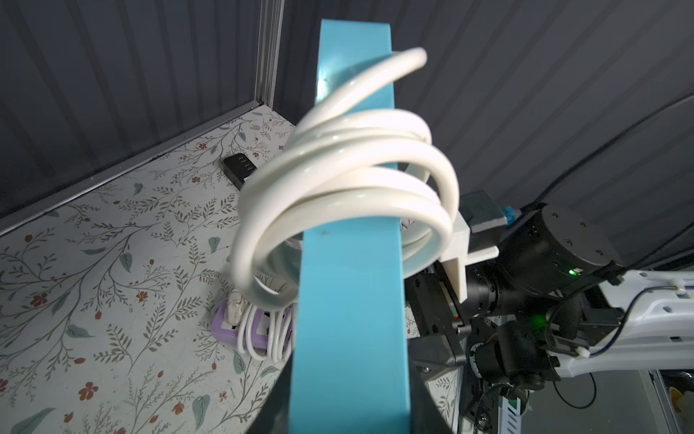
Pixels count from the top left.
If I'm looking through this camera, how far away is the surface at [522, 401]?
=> 18.4 in or so.
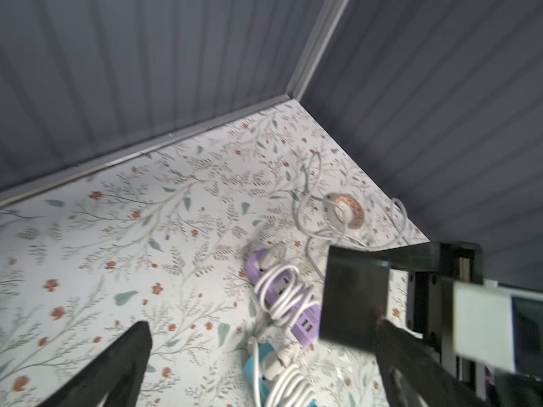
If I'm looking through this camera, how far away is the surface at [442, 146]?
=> 22.3 in or so.
